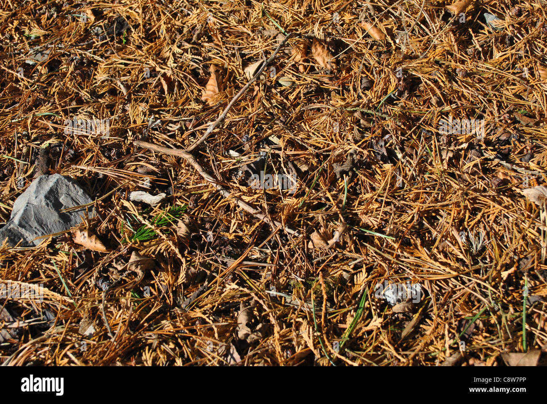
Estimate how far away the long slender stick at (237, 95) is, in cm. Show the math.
Endpoints: (293, 33), (189, 151)
Actual span ≈ 21.8 cm
Span in pixels = √((293 - 189)² + (151 - 33)²) = 157 px
Focal length ≈ 780 px
Depth = focal length × actual span / span in pixels = 780 × 21.8 / 157 = 108.3 cm
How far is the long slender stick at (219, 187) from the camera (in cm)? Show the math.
Endpoints: (136, 140), (298, 236)
Actual span ≈ 25.9 cm
Span in pixels = √((298 - 136)² + (236 - 140)²) = 188 px
Depth = focal length × actual span / span in pixels = 780 × 25.9 / 188 = 107.5 cm
